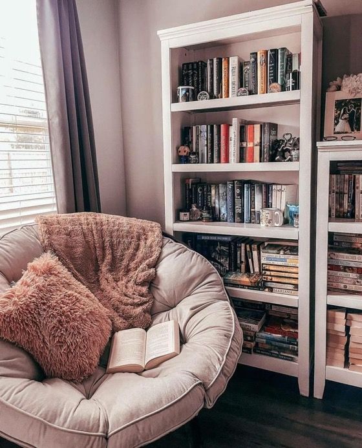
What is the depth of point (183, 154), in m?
2.33
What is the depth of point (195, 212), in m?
2.39
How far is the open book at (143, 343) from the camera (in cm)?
175.1
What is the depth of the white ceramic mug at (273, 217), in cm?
211.7
